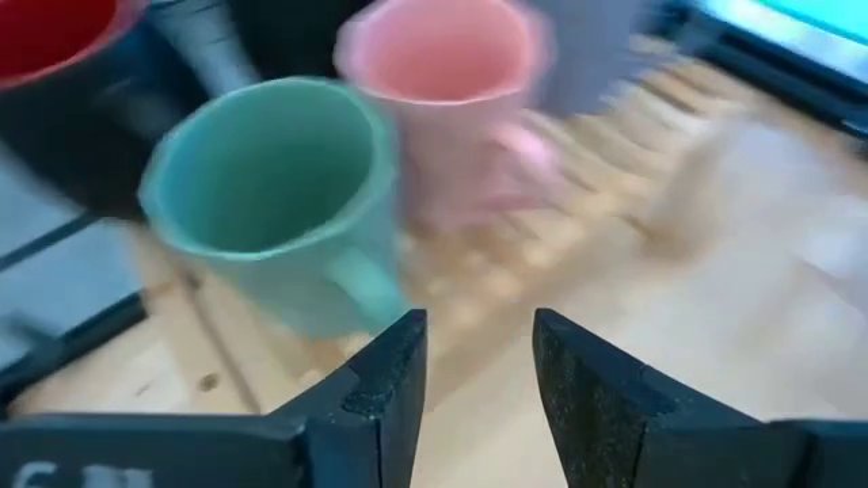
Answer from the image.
Where's the black mug seen at (101, 87) relative to you, gripper frame, all three ways? In cm, please.
Answer: Estimate: 15.0 cm to the left, 5.7 cm up and 9.5 cm forward.
The pink mug seen at (448, 58) sideways from the fingers: how far? In cm, please.
Answer: Close to 0.6 cm to the left.
What's the approach-axis offset to the pink mug seen at (448, 58) from the fingertips? In cm, please.
Answer: Roughly 12.3 cm ahead of the tips.
